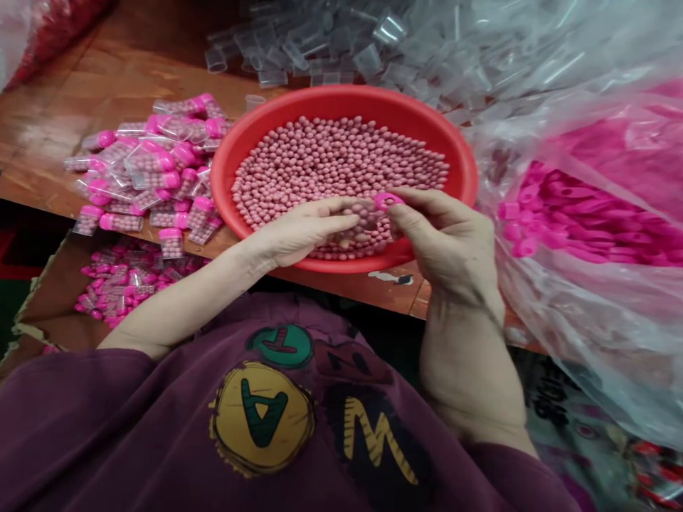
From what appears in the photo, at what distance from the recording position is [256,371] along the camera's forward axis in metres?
0.195

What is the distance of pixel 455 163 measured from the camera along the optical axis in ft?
1.154

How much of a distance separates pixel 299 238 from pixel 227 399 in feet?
0.597

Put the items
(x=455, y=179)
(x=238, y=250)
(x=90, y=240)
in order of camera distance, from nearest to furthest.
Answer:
(x=238, y=250), (x=455, y=179), (x=90, y=240)

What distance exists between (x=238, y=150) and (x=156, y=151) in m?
0.137

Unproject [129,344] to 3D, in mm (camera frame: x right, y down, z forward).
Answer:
(-229, 135, 192)

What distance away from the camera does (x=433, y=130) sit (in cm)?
34.9

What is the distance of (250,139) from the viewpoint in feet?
0.946

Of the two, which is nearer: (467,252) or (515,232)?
(467,252)

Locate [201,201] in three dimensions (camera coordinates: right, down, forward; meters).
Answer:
(-0.212, -0.115, 0.304)

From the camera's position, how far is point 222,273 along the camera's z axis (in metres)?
0.212

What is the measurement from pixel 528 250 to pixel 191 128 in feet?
1.858

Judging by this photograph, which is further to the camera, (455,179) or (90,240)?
(90,240)

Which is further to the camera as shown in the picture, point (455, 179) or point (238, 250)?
point (455, 179)

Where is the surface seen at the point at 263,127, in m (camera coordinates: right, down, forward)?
(-0.105, -0.239, 0.293)

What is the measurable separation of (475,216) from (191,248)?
375 mm

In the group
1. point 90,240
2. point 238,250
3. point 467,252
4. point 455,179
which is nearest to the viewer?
point 238,250

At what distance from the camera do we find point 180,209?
0.318 meters

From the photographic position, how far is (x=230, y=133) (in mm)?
260

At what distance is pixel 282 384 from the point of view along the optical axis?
201 mm

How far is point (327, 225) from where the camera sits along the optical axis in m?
0.227

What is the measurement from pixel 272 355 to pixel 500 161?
52.8 centimetres

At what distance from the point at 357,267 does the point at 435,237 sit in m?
0.092
